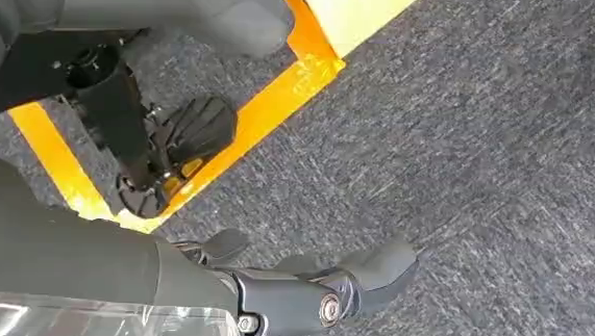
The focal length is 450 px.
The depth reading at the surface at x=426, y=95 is 63 cm.
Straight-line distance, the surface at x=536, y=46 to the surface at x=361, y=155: 28 cm.
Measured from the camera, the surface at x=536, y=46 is 61 cm away.
